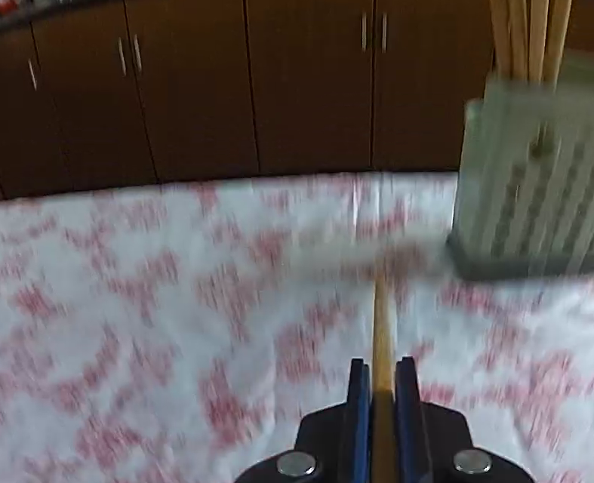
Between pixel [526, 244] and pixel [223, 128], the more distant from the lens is pixel [223, 128].
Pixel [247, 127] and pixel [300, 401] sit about 1.32 m from each other.
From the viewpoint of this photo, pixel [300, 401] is 0.24 m away.
